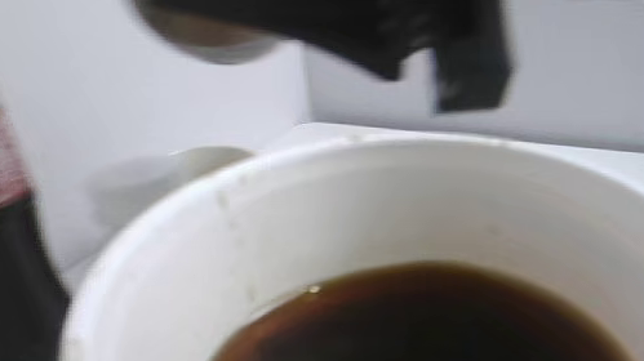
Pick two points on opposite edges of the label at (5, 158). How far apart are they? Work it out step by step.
True size ≈ 4.2 cm
Endpoints: (5, 120), (5, 205)
Size in pixels = 205 - 120 = 85 px
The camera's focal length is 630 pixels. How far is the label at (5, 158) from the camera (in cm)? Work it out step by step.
Distance from the camera = focal length × true size / size in pixels = 630 × 4.2 / 85 = 31.1 cm
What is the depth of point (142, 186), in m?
0.25
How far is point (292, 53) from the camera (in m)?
0.72
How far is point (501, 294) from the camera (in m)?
0.11
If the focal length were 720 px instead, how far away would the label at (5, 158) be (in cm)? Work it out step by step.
Distance from the camera = focal length × true size / size in pixels = 720 × 4.2 / 85 = 35.6 cm
